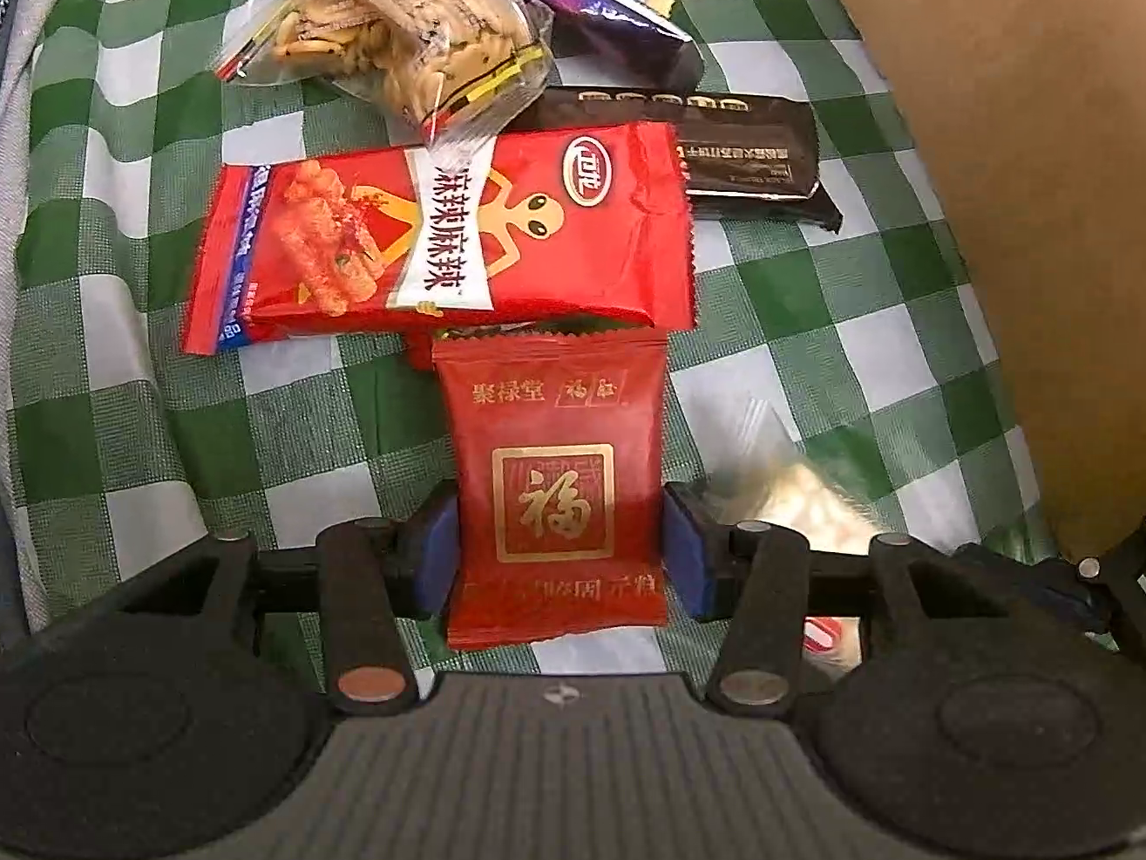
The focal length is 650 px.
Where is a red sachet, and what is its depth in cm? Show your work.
Position in the image: (556, 419)
Opposite edges: (459, 493), (659, 483)
Span in the image = √((659 - 459)² + (493 - 483)²) = 200 px
Actual span ≈ 4.6 cm
Depth = focal length × actual span / span in the image = 650 × 4.6 / 200 = 14.9 cm
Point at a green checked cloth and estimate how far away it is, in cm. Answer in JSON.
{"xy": [139, 447], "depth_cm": 14.0}
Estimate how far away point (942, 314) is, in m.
0.21
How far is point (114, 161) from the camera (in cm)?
17.4
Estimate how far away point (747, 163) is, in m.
0.20
